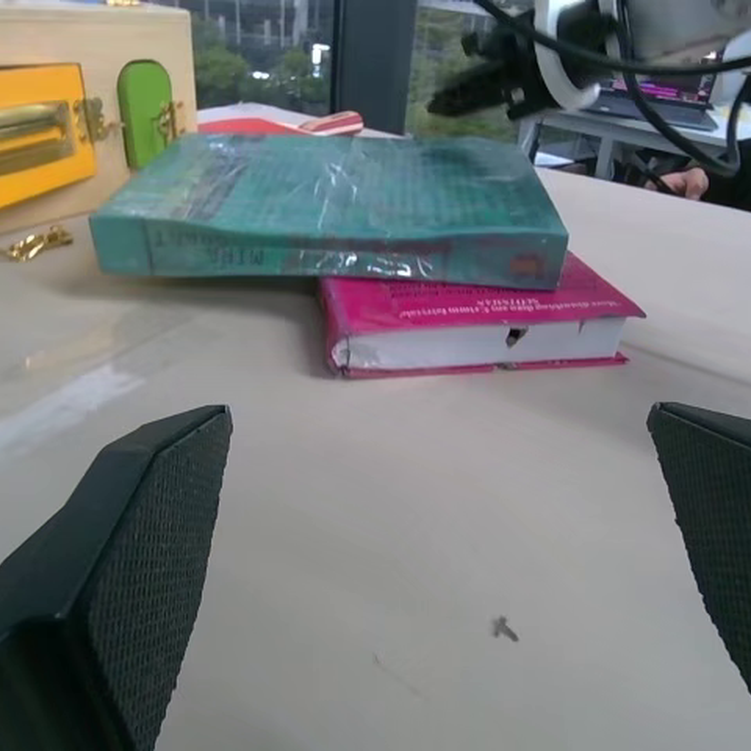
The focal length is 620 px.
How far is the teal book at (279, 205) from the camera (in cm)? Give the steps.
Real size ≈ 23.8 cm
Opposite edges: (110, 199), (558, 215)
Apparent size = sqrt((558 - 110)^2 + (215 - 199)^2) = 448 px
Distance = focal length * real size / apparent size = 620 * 23.8 / 448 = 32.9 cm
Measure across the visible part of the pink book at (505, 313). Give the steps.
Real size ≈ 15.4 cm
Opposite edges: (329, 324), (637, 306)
Apparent size = sqrt((637 - 329)^2 + (324 - 306)^2) = 309 px
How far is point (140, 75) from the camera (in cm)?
41.1
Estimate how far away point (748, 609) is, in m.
0.076
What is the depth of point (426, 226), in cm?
31.2
